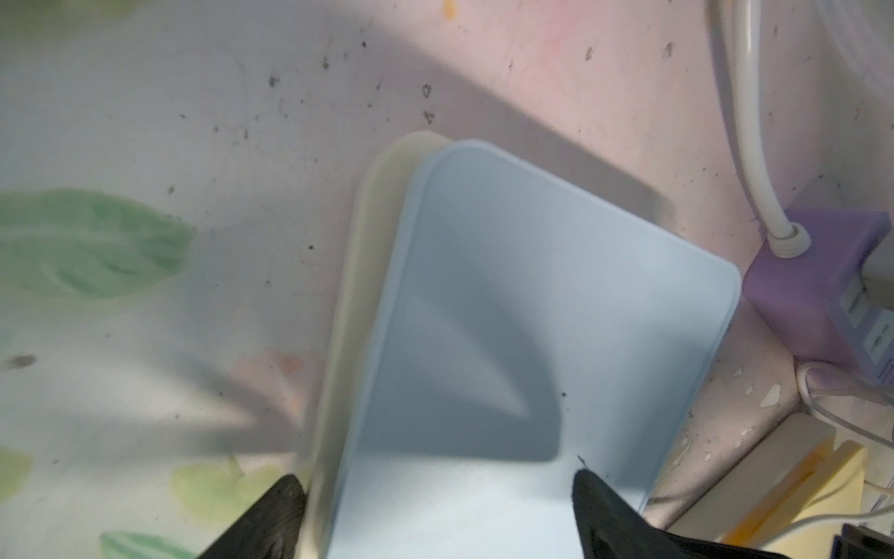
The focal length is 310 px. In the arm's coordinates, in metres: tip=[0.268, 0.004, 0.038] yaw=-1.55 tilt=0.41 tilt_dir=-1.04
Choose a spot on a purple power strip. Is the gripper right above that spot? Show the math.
Purple power strip: at (808, 296)
Where the gripper would land: (411, 420)
Offset right in the picture ≈ 0.188 m
Offset up in the picture ≈ 0.035 m
Picture right, in the arm's axes = (cos(yaw), sin(yaw)) = (cos(-1.55), sin(-1.55)) = (0.021, -1.000)
Picture up, in the arm's axes = (-sin(yaw), cos(yaw)) = (1.000, 0.021)
Move = offset right × picture right + offset up × picture up = 0.188 × (0.021, -1.000) + 0.035 × (1.000, 0.021) = (0.039, -0.187) m
Goal = tip + move = (0.268, 0.004) + (0.039, -0.187) = (0.307, -0.183) m
Distance to move = √(0.039² + (-0.187)²) = 0.191 m
Lined up (within 0.02 m)? 0.191 ≥ 0.02, so no
